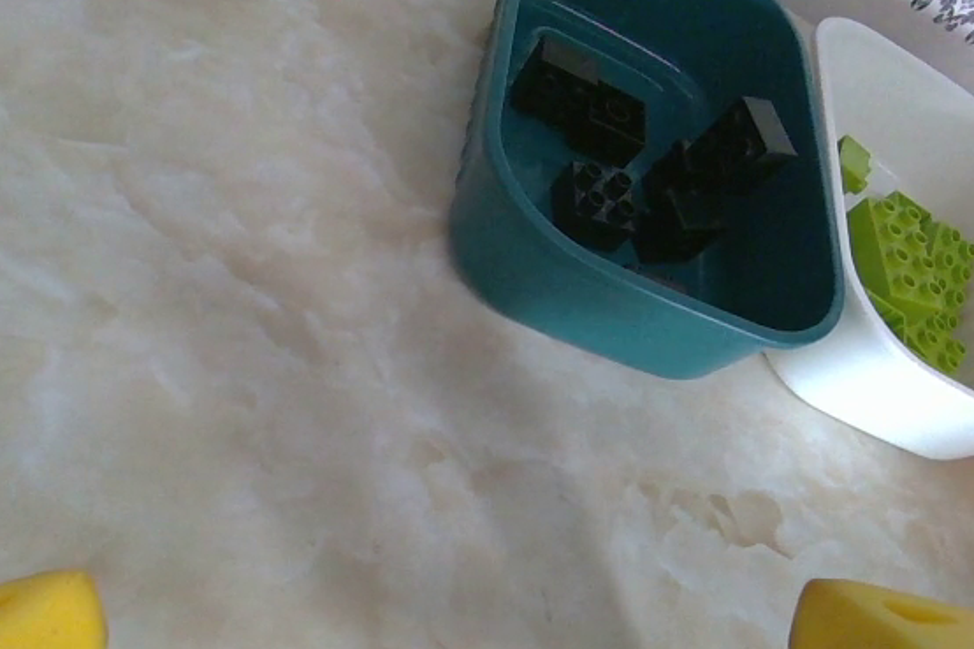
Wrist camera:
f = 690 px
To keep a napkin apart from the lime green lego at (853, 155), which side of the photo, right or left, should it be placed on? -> left
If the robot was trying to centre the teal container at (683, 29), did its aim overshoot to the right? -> no
